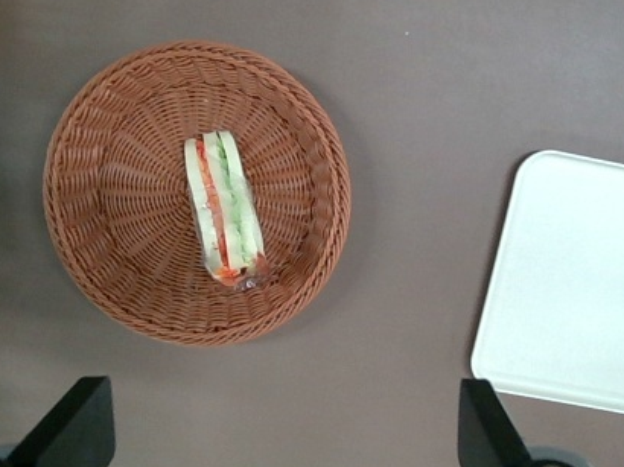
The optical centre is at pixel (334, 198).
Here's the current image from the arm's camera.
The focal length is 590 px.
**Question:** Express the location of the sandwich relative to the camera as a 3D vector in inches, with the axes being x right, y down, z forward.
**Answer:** (-3.7, 0.9, 20.3)

